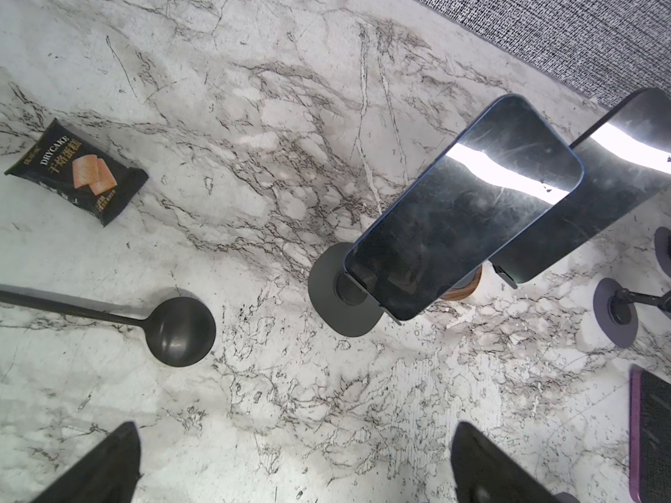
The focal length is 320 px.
If the camera were centred on the phone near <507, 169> and should pan to centre the snack packet near <62, 163>, which pan direction would be an error, right or left?
a. left
b. right
b
Relative to the phone, is the camera's pointing error a rightward one?
a. no
b. yes
a
